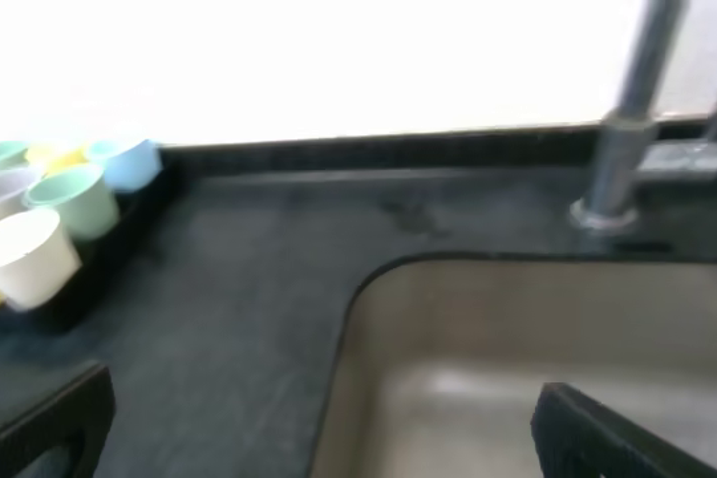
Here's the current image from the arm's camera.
Question: Could you tell me how far to the left or right the cups @ (23, 252) is from the fingers, in centimeters?
Answer: left: 24.9 centimetres

Question: The faucet @ (626, 133) sideways from the fingers: how far, in centimeters?
Answer: right: 22.7 centimetres

Question: How much further along its pointing direction must the tool tip go to reach the level of the faucet @ (626, 133), in centimeters?
Answer: ~26.7 centimetres

